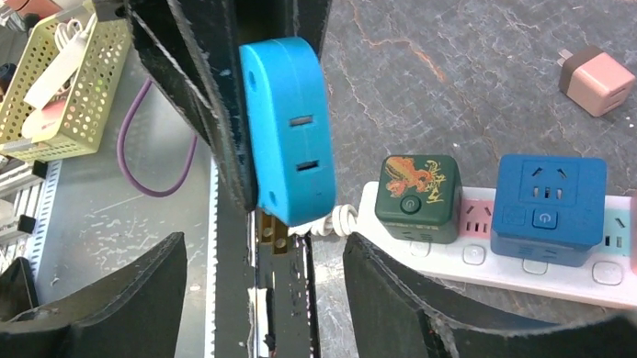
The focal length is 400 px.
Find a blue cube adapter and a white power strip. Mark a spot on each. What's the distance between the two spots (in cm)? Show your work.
Blue cube adapter: at (281, 67), depth ≈ 10.3 cm
White power strip: at (600, 283), depth ≈ 27.3 cm
Difference across the image ≈ 24.5 cm
Depth difference = 27.3 - 10.3 = 17.0 cm
Total distance = √(difference across the image² + depth difference²) = √(24.5² + 17.0²) = 29.8 cm
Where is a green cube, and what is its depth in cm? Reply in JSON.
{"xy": [419, 188], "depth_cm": 29.9}
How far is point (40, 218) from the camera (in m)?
0.683
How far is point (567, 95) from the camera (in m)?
0.351
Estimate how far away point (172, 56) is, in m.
0.135
